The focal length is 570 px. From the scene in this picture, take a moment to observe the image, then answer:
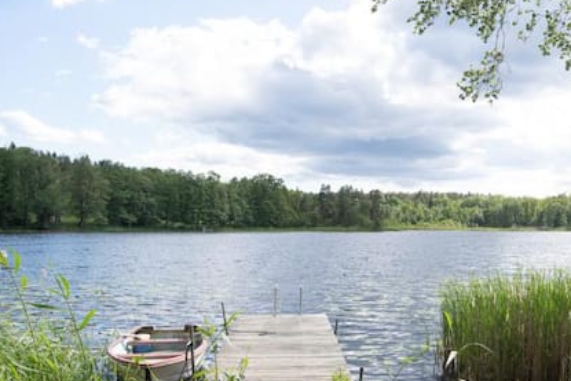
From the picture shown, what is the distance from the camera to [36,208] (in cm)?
8209

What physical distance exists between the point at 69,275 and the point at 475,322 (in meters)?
29.9

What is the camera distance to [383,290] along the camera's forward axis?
28868 millimetres

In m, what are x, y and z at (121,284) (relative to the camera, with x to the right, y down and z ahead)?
(-8.57, 5.02, 31.90)

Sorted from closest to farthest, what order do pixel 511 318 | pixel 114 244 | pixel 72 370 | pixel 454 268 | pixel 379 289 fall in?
pixel 72 370 → pixel 511 318 → pixel 379 289 → pixel 454 268 → pixel 114 244

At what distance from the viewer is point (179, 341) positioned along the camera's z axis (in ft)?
42.1

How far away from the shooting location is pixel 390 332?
18064 mm

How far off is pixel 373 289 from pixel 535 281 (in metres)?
18.4

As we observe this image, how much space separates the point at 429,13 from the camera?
10.4 metres

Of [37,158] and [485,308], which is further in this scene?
[37,158]

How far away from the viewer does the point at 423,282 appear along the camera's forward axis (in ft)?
105

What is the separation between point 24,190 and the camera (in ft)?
263

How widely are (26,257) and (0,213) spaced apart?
39423 millimetres

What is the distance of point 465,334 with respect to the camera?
10990 mm

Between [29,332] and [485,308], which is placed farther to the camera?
[485,308]

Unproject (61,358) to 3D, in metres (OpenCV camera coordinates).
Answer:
(-2.38, 1.81, 6.50)

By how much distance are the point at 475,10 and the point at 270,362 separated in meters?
7.39

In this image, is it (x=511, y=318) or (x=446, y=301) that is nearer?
(x=511, y=318)

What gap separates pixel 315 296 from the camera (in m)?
27.8

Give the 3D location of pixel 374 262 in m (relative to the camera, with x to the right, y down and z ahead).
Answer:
(7.40, 5.89, 46.45)

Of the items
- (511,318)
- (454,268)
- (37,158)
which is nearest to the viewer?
(511,318)

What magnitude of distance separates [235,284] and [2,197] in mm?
58654

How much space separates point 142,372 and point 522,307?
6983 mm
